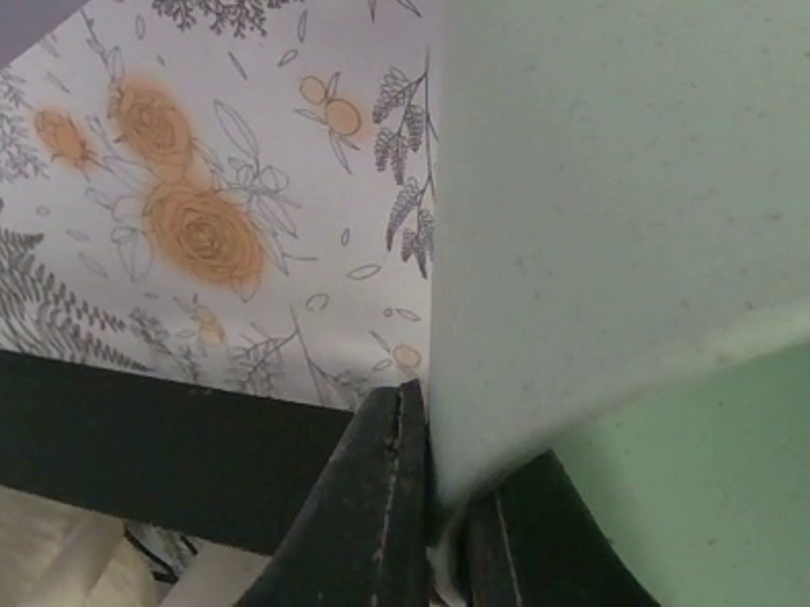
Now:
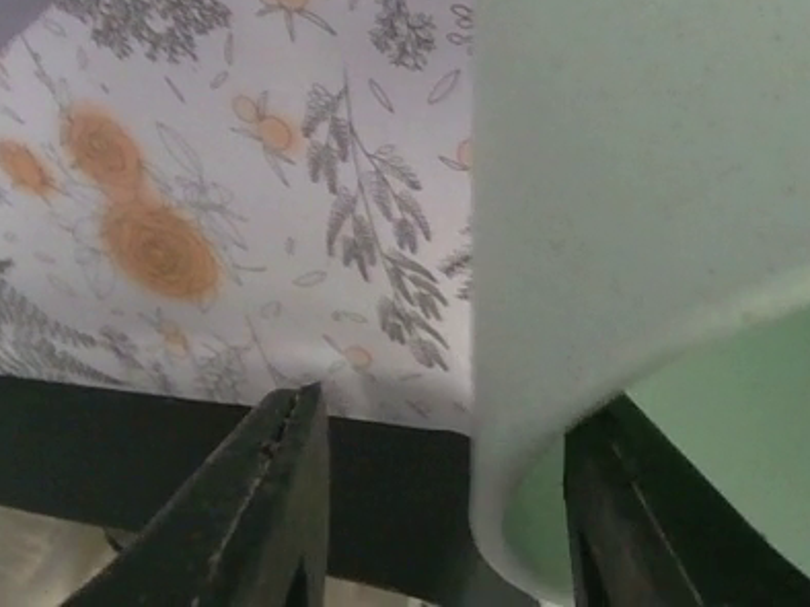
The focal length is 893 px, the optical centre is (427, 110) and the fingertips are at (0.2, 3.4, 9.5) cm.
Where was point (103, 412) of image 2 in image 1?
[128, 399]
